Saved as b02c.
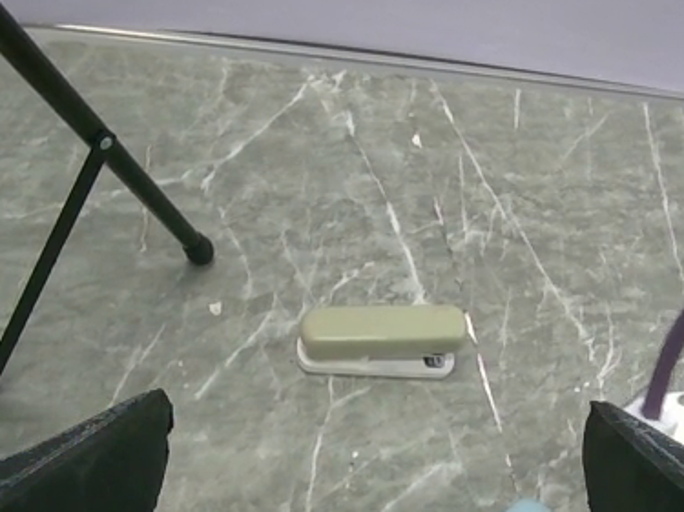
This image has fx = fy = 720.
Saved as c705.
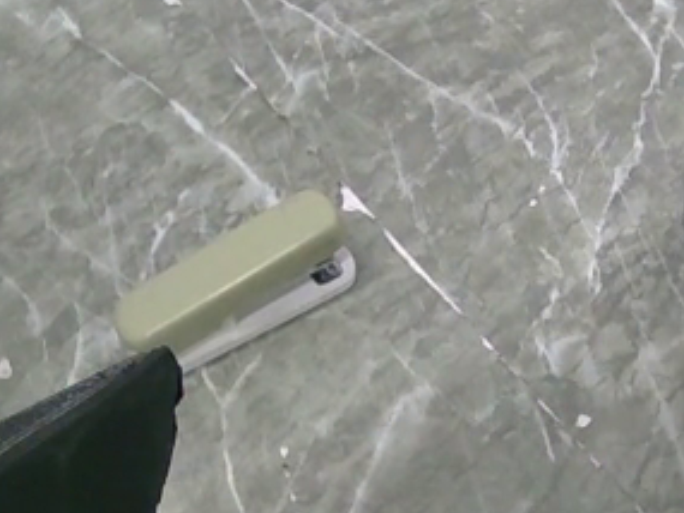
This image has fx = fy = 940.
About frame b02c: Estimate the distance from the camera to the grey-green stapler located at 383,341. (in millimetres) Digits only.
442
